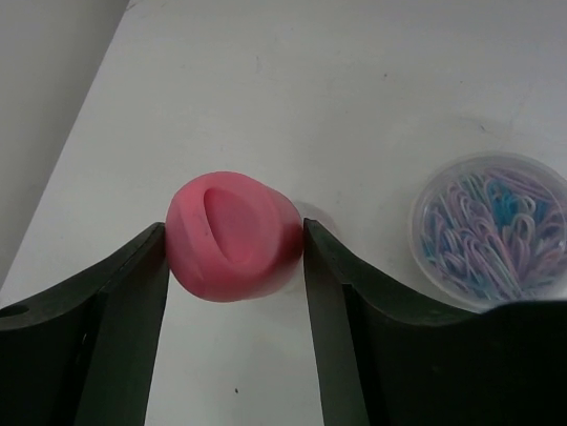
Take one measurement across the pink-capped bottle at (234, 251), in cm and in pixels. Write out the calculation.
True size ≈ 4.3 cm
Edge pixels: (234, 173), (234, 301)
Size in pixels = 301 - 173 = 128 px
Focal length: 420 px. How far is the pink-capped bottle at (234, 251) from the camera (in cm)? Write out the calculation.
Distance from the camera = focal length · true size / size in pixels = 420 · 4.3 / 128 = 14.1 cm
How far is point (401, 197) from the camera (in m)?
0.223
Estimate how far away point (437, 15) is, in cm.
24.0
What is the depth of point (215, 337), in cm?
26.3
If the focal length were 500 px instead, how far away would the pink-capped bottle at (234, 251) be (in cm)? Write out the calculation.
Distance from the camera = focal length · true size / size in pixels = 500 · 4.3 / 128 = 16.8 cm
